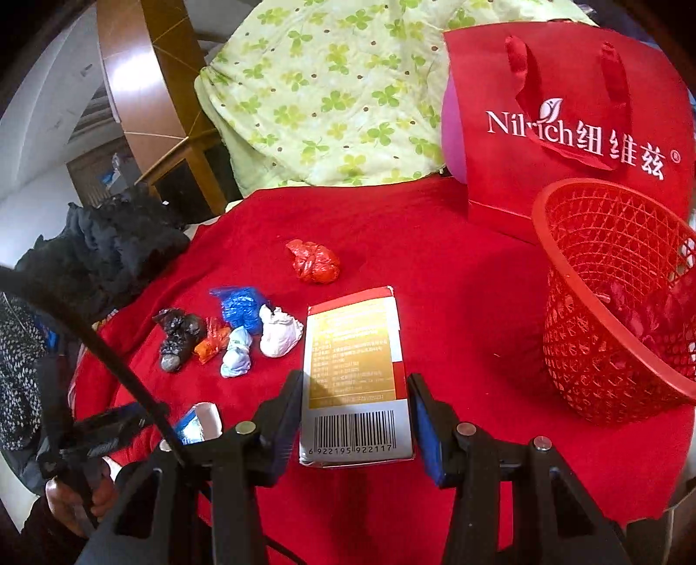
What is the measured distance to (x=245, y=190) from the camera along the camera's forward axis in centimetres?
107.3

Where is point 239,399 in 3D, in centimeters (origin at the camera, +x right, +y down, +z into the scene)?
(-13.7, 11.2, 29.0)

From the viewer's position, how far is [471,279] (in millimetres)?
316

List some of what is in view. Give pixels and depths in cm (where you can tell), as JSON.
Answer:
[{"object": "red gift bag", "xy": [566, 109]}, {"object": "orange box", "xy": [355, 378], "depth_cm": 10.8}]

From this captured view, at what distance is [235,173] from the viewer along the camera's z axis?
40.40 inches

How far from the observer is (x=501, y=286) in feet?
0.959

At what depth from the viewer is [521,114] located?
0.734 feet

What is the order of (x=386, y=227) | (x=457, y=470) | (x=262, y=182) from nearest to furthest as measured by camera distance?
(x=457, y=470), (x=386, y=227), (x=262, y=182)

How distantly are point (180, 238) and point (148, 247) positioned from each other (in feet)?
0.641

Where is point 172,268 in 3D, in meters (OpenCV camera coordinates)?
(-0.557, -0.117, 0.687)

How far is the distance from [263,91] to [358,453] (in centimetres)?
119.8

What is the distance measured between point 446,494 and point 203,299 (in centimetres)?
57.3

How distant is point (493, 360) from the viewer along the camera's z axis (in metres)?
0.227

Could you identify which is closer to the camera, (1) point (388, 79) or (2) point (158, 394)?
(2) point (158, 394)

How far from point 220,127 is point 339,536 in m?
1.334

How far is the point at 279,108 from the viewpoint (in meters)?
0.809

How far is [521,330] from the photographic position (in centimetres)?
23.9

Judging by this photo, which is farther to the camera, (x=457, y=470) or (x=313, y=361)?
(x=313, y=361)
